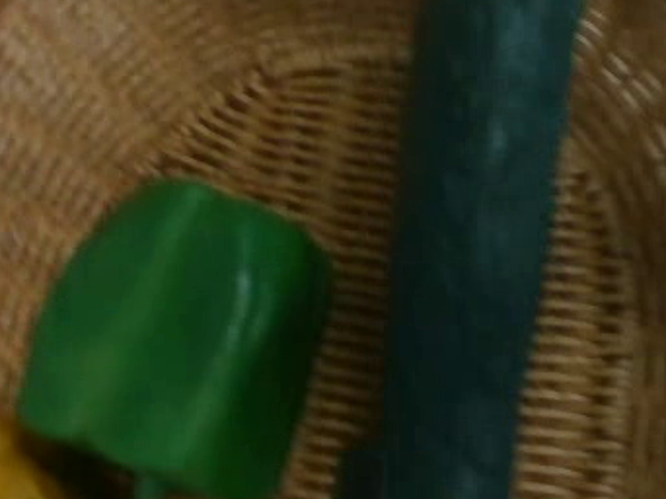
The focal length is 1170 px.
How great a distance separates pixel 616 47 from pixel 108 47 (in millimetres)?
155

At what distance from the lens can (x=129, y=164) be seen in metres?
0.378

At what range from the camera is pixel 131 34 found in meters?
0.370

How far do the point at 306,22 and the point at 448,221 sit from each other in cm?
12.6

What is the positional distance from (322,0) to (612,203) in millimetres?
110

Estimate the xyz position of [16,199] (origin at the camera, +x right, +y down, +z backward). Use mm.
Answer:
(-95, -15, -371)

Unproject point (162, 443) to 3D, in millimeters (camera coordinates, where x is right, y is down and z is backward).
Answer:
(-41, 47, -292)

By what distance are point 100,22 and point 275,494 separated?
0.493ft

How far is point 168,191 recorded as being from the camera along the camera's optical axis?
31.3 centimetres

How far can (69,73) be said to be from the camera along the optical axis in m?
0.368

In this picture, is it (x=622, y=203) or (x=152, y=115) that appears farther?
(x=152, y=115)

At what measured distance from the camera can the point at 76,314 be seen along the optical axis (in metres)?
0.305

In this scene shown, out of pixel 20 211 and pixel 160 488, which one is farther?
pixel 20 211

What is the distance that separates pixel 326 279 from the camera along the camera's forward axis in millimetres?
322

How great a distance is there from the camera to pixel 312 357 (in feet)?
1.054

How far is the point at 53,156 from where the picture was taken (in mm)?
374

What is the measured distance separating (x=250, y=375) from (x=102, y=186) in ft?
0.359

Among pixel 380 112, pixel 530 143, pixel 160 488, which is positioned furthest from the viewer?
pixel 380 112

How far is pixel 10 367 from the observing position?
1.212 feet

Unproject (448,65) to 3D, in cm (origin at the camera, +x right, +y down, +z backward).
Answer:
(2.6, -4.2, -26.8)

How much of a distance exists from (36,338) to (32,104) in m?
0.087

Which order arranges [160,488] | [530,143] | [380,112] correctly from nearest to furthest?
[530,143], [160,488], [380,112]
